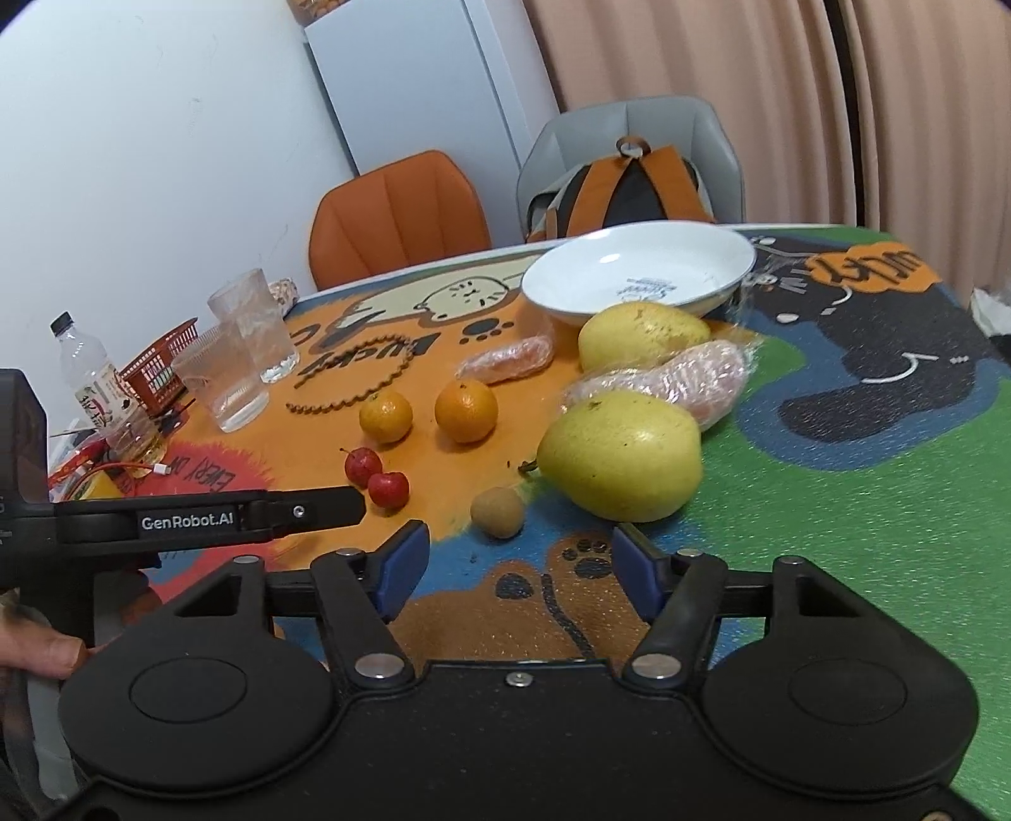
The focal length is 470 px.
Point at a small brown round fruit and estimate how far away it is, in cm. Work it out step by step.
Location: (496, 511)
Edge pixels: (470, 513), (524, 513)
Span in pixels = 524 - 470 = 54 px
Physical span ≈ 2.8 cm
Distance = focal length * physical span / span in pixels = 470 * 2.8 / 54 = 24.4 cm
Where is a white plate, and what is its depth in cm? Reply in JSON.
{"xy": [689, 266], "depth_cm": 40.9}
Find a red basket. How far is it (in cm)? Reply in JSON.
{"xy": [152, 377], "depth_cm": 56.6}
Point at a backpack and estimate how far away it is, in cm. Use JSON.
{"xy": [644, 184], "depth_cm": 75.0}
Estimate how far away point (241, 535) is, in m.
0.151
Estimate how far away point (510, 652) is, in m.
0.189
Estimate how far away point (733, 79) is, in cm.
108.4
